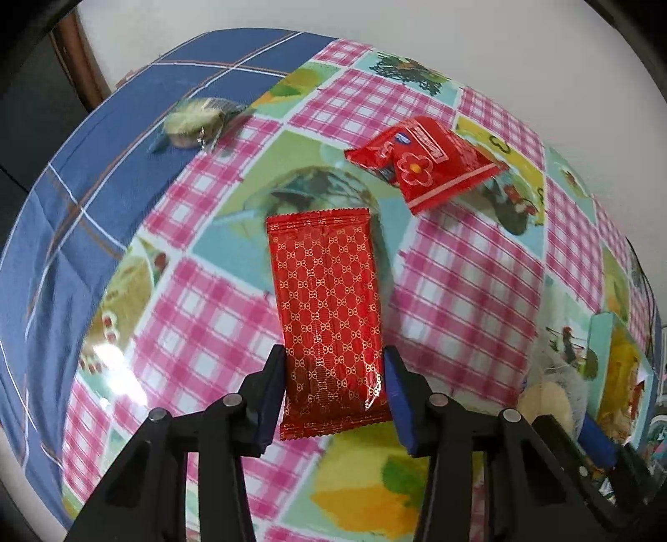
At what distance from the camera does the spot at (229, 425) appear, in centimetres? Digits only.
6.4
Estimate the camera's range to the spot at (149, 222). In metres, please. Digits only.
0.140
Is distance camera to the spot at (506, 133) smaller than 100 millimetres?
Nope.
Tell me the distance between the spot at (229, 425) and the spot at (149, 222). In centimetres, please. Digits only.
14.9
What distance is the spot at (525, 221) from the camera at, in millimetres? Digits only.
169
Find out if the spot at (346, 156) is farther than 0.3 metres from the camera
Nope.
